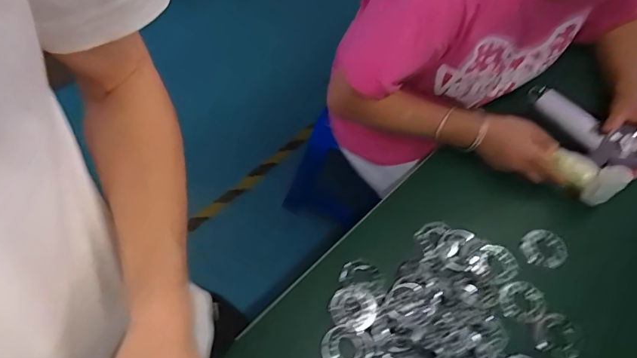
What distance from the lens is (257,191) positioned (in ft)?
5.032

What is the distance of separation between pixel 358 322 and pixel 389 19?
618mm

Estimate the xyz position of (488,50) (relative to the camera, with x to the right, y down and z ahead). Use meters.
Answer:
(0.266, -0.202, 0.739)

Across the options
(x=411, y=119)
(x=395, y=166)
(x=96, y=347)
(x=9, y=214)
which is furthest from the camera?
(x=395, y=166)

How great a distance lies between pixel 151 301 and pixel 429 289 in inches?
17.93

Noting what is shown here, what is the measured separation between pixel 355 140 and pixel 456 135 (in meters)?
0.267

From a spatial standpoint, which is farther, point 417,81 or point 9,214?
point 417,81

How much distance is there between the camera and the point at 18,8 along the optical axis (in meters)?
0.182

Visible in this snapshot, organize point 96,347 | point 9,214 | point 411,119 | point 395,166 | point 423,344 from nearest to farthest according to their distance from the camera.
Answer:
1. point 9,214
2. point 96,347
3. point 423,344
4. point 411,119
5. point 395,166

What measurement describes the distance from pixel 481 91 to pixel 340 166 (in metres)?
0.712

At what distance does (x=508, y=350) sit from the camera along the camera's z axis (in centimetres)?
59.7

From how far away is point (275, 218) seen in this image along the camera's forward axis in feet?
4.952

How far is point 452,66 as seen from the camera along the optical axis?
0.753 m

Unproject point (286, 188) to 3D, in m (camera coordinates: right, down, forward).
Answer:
(-0.117, 0.036, 1.523)

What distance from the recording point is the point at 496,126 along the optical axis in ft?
2.345

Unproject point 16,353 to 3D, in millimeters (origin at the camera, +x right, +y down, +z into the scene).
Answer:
(-176, 102, 232)

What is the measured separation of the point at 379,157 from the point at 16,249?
2.613 ft

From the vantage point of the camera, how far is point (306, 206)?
1.500 meters

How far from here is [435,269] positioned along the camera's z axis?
64.5cm

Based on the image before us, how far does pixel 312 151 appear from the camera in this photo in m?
1.501

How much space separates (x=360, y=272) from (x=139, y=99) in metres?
0.413

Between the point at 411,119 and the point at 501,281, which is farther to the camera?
the point at 411,119

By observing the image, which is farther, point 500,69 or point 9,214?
point 500,69
